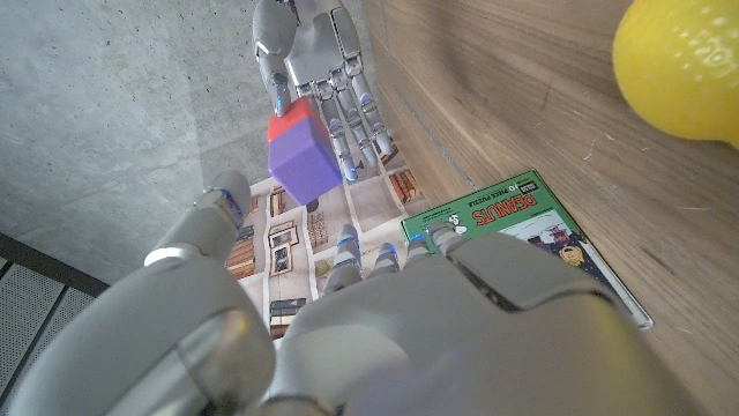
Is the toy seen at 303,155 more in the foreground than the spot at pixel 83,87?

Yes.

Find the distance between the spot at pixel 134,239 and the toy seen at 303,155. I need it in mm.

1396

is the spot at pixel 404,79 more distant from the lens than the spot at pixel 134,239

No.

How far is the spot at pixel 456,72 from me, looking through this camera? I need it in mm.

373

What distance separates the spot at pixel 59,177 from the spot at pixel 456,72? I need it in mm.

1338

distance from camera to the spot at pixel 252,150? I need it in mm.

1014

